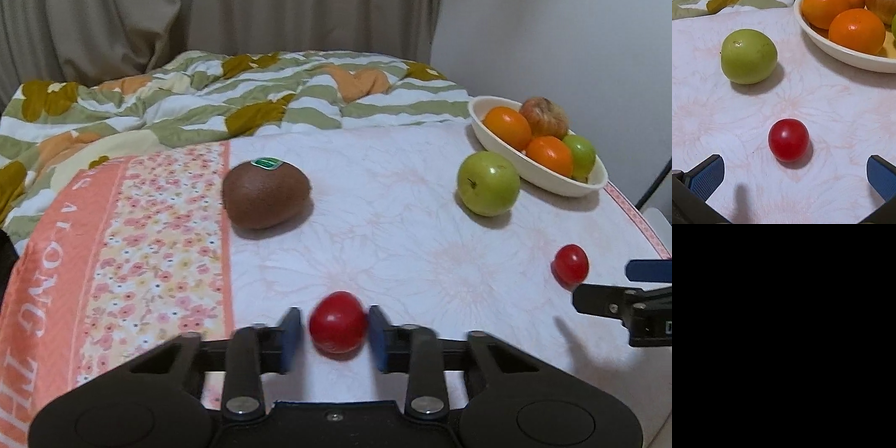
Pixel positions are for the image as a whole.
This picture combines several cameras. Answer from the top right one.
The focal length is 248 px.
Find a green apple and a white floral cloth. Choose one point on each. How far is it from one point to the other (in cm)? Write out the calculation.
Green apple: pixel (748, 56), depth ≈ 21.6 cm
White floral cloth: pixel (857, 111), depth ≈ 21.7 cm
Offset across the image ≈ 10.8 cm
Depth offset = 21.7 - 21.6 = 0.1 cm
Total distance = √(offset across the image² + depth offset²) = √(10.8² + 0.1²) = 10.8 cm
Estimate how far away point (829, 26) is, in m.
0.267
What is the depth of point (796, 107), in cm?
22.3
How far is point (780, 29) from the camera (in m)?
0.304
